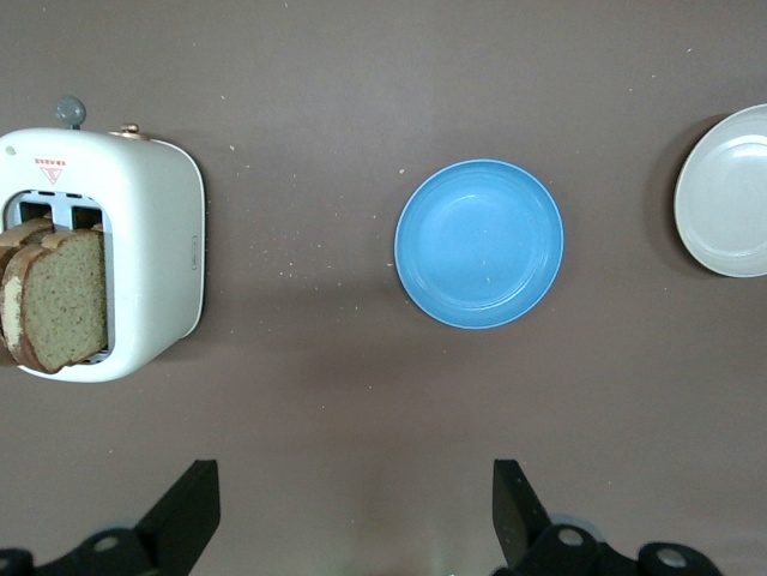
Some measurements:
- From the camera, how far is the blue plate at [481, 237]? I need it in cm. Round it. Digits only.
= 56
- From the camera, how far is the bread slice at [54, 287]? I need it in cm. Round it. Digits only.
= 36
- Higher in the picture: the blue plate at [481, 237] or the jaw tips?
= the blue plate at [481, 237]
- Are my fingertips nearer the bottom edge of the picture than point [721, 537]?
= nope
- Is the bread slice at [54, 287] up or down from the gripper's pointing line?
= up
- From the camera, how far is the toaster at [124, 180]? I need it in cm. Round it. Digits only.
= 38
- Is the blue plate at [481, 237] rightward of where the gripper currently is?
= yep
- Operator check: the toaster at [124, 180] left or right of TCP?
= left
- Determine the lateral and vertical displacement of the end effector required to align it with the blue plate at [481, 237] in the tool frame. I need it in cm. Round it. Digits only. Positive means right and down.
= (12, -9)
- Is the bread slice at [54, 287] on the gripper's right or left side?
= left
